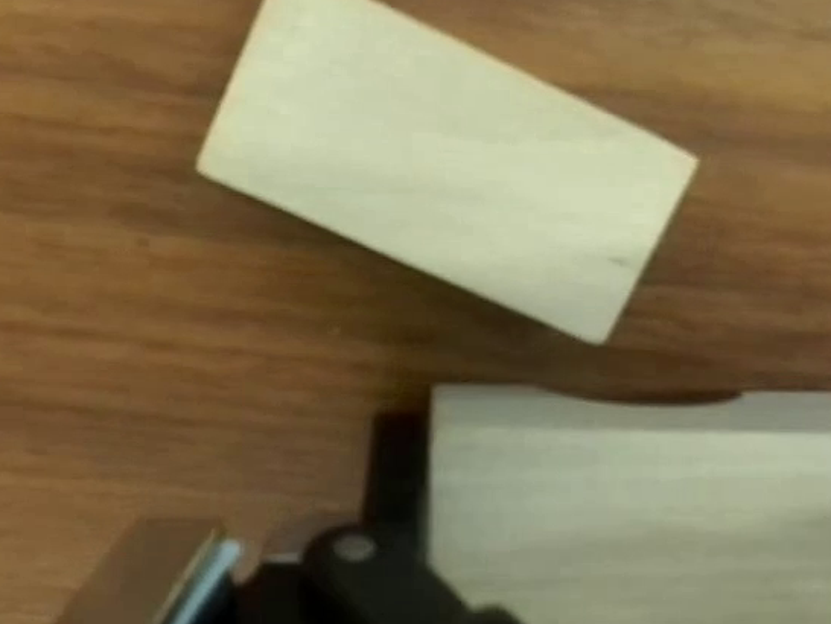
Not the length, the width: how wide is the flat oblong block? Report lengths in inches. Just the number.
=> 1.2
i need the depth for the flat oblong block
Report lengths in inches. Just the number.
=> 5.9
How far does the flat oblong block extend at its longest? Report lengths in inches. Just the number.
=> 2.4
